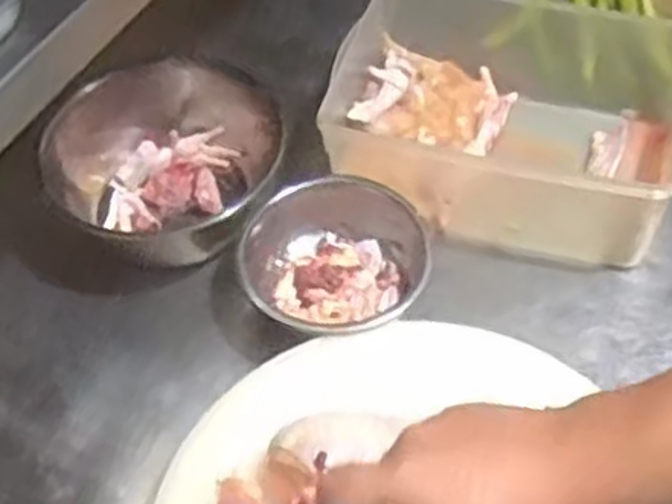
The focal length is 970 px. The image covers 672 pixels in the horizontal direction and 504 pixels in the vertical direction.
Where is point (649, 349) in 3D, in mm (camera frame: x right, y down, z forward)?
(270, 84, 832)

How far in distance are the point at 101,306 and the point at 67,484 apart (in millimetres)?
172

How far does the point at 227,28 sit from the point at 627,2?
44.2 centimetres

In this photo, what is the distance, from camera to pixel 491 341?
0.767m

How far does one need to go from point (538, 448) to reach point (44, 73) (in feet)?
2.113

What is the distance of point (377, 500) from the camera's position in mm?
453

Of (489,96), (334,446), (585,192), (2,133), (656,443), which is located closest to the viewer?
(656,443)

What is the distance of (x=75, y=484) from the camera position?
0.786 m

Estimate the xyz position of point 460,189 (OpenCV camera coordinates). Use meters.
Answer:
(0.110, -0.055, 0.851)

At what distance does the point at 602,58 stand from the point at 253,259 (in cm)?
40.6

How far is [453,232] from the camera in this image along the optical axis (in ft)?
2.959

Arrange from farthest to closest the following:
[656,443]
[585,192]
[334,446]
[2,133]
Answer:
[2,133], [585,192], [334,446], [656,443]

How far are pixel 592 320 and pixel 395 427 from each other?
0.791 ft

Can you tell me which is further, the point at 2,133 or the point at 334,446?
the point at 2,133

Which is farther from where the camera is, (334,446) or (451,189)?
(451,189)

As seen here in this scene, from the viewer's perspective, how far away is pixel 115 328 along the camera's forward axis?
873mm

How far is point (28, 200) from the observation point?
0.897 m

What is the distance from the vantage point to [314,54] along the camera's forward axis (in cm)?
106.3

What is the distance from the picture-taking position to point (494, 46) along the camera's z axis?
3.282ft

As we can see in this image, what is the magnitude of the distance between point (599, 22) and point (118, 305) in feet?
1.718

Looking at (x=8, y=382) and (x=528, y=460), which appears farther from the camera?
(x=8, y=382)

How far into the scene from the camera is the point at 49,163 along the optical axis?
0.910m

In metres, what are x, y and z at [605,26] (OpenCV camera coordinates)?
(0.257, -0.215, 0.925)
